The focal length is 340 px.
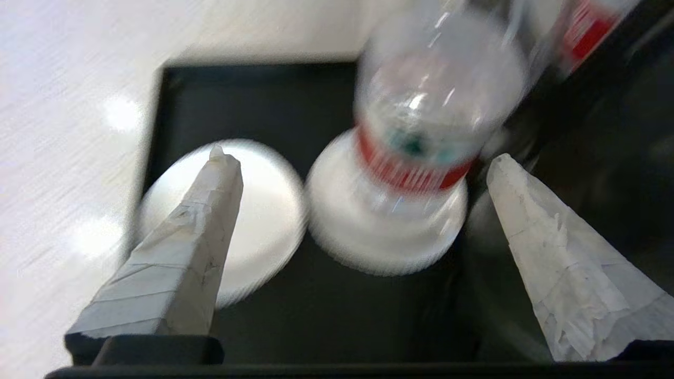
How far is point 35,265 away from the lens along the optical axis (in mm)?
215

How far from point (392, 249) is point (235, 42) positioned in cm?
22.7

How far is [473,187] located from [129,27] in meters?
0.324

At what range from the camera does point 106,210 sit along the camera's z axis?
231 mm

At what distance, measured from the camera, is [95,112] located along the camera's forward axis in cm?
26.5

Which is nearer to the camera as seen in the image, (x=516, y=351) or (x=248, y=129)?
(x=516, y=351)

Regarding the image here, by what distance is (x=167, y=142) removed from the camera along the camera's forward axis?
0.250 metres

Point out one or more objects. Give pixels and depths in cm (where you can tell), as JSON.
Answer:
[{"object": "coaster", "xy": [384, 237], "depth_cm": 20.9}, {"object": "bottle", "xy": [422, 121]}]

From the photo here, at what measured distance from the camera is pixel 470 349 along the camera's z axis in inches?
7.80

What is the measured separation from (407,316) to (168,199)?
0.558 ft

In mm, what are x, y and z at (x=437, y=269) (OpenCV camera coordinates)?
(64, 51, 217)

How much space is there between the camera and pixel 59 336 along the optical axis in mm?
198

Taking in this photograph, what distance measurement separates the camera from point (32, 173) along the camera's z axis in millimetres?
241

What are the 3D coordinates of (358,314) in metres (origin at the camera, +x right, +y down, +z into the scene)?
(0.013, 0.075, 0.207)

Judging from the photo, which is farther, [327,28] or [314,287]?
[327,28]

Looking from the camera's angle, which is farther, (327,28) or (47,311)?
(327,28)

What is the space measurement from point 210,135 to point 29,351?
0.169m

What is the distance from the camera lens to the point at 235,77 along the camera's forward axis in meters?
0.273
